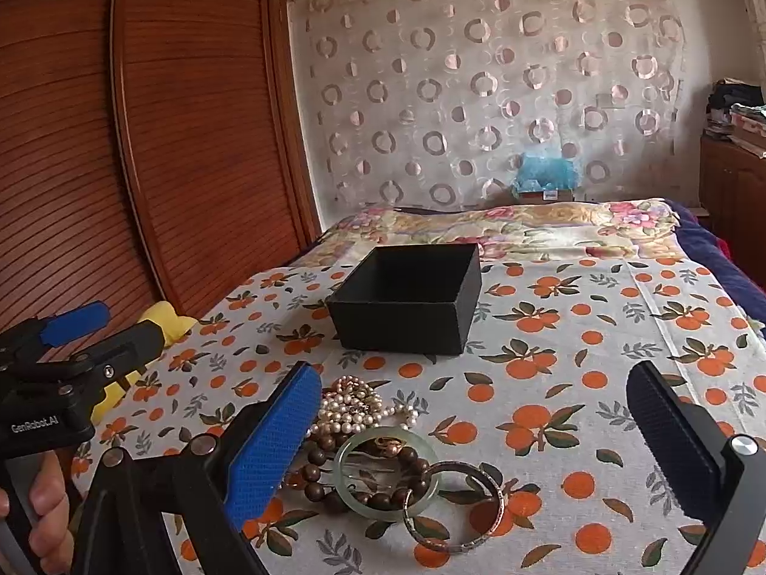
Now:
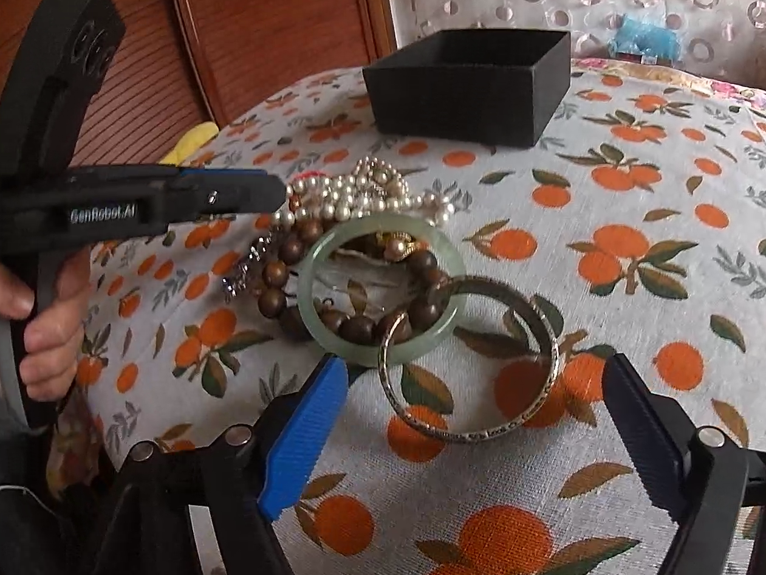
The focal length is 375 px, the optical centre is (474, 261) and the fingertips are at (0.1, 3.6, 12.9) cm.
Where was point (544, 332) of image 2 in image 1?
[491, 484]
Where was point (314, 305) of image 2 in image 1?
[348, 491]
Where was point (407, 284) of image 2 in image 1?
[400, 469]
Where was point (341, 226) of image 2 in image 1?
[351, 438]
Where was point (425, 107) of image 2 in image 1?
[377, 333]
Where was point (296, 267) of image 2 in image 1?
[323, 466]
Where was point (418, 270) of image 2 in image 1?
[407, 461]
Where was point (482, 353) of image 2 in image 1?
[458, 503]
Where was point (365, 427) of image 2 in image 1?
[400, 554]
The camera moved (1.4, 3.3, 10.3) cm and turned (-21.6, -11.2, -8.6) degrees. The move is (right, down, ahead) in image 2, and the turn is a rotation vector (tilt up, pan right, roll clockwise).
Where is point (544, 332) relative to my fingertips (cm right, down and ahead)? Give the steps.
Same point in image 1: (491, 484)
Lens distortion: too large to triangulate
Depth ≈ 13.2 cm
Right of the camera = (x − centre x) × depth ÷ focal length = (544 − 474) × 13.2 ÷ 375 = 2.5 cm
Down from the camera = (y − centre y) × depth ÷ focal length = (332 − 261) × 13.2 ÷ 375 = 2.5 cm
From the fingertips = (right, down, depth) − fingertips = (2.5, 2.5, 13.2) − (0.1, 3.6, 12.9) = (2.4, -1.1, 0.3) cm
Between the fingers? maybe
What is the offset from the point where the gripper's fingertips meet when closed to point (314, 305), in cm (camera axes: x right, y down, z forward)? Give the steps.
Same point in image 1: (348, 491)
Lens distortion: too large to triangulate
Depth ≈ 14.9 cm
Right of the camera ≈ -6.8 cm
Down from the camera ≈ 1.9 cm
From the fingertips = (right, down, depth) − fingertips = (-6.8, 1.9, 14.9) − (0.1, 3.6, 12.9) = (-6.9, -1.7, 2.0) cm
Between the fingers? no
